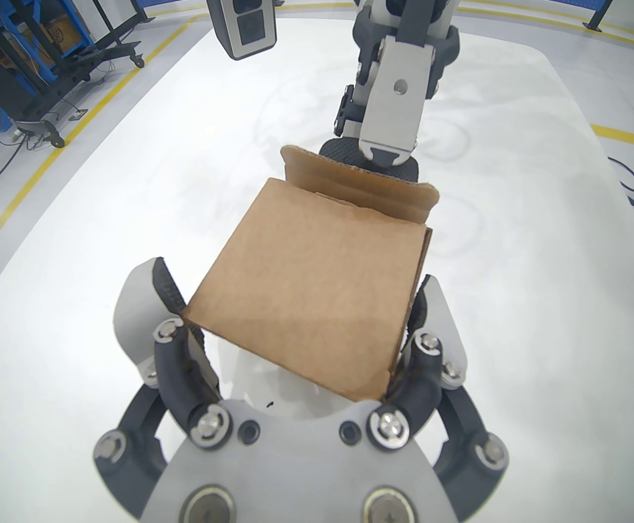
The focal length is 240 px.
The camera's distance to the carton at (318,288) comes out to 0.094 m.
To grasp the carton at (318,288), the gripper must open about 0.082 m.
